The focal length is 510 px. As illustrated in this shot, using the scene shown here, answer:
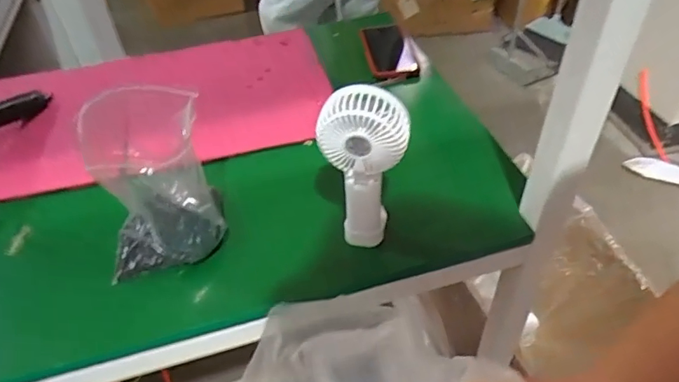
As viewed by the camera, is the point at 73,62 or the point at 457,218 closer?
the point at 457,218

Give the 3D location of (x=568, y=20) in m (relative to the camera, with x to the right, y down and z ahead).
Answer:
(0.990, -0.737, 2.210)

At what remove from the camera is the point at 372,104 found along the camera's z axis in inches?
18.51

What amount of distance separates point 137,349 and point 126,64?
0.520 meters

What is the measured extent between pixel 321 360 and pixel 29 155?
1.992ft

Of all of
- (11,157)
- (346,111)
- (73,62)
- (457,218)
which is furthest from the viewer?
(73,62)

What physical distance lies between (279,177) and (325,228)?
3.92 inches

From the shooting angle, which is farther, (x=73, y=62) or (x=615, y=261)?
(x=73, y=62)

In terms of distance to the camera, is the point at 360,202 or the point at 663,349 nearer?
the point at 663,349

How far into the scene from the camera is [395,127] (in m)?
0.468

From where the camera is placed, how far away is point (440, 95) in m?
0.886

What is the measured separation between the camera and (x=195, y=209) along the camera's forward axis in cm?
56.8

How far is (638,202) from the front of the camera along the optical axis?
186.1cm

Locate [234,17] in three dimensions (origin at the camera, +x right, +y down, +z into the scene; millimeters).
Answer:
(-574, -945, 2783)

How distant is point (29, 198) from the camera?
655mm

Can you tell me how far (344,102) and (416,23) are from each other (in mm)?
2094

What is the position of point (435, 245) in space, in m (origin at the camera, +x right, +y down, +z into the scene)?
(0.115, 0.065, 0.607)

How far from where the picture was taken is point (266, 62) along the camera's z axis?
0.872 metres

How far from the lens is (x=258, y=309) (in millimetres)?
545

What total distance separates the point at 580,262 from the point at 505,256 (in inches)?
24.70

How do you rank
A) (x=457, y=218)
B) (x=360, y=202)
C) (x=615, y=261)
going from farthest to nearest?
(x=615, y=261) > (x=457, y=218) > (x=360, y=202)

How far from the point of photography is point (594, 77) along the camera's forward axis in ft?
1.475
